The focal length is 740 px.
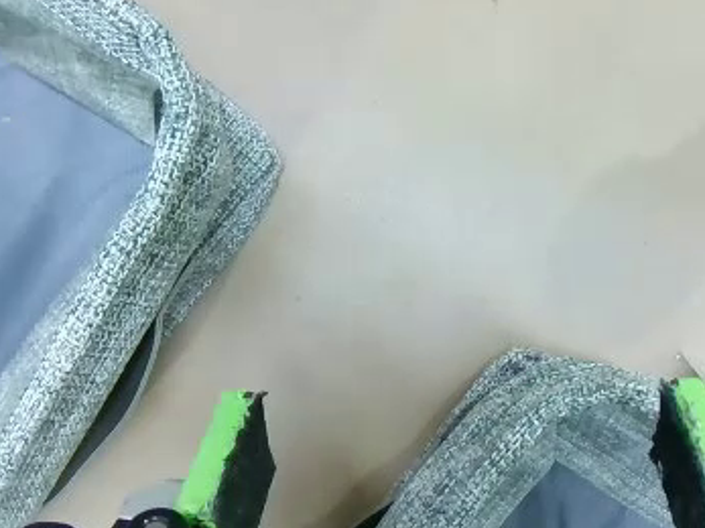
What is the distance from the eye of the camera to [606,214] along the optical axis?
27.2 cm

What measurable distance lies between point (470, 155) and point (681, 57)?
103 millimetres

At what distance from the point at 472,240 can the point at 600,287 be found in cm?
5.3

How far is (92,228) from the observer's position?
26.0 cm

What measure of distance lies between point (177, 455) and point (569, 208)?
0.175 metres

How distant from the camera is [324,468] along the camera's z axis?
264mm

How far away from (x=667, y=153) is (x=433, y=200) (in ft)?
0.322

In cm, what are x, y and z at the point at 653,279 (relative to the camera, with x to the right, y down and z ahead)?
(11.7, 0.7, 27.0)

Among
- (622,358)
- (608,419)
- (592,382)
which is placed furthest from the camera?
(622,358)

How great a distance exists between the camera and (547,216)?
27.1 cm

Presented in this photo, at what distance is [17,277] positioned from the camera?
0.849 feet

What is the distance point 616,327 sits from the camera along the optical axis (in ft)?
0.883

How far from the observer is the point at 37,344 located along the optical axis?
0.252 m

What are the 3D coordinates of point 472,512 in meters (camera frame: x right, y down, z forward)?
(0.029, 0.064, 0.180)

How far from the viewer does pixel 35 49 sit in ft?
0.782

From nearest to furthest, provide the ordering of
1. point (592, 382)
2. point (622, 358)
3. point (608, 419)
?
point (592, 382) → point (608, 419) → point (622, 358)

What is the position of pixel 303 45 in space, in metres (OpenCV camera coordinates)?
(-0.020, -0.083, 0.273)

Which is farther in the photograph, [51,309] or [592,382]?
[51,309]

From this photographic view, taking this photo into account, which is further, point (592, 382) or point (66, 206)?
point (66, 206)

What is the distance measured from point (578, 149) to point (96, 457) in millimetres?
221

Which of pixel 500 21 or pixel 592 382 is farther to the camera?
pixel 500 21

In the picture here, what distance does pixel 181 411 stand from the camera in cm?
26.4

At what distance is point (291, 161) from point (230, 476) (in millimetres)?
168
